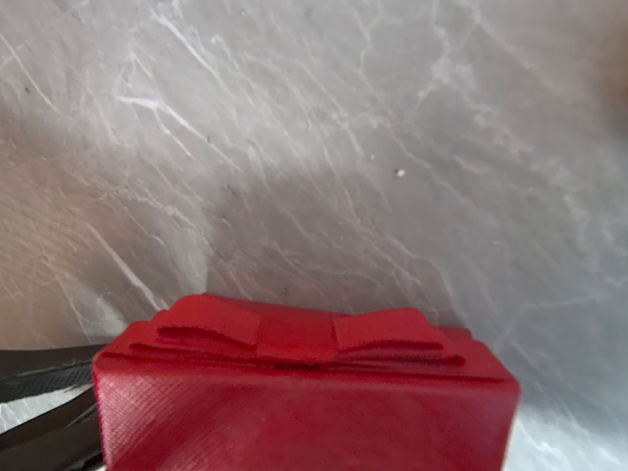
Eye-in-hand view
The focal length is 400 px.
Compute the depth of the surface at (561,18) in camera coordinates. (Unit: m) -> Around 0.093m.
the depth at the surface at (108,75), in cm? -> Somewhere near 12.2cm.
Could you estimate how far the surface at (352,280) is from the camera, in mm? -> It's about 115mm away.
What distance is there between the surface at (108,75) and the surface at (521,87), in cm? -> Best guess: 11.2cm.
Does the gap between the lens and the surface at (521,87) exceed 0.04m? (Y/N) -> Y
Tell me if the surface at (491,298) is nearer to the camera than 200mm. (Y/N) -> Y
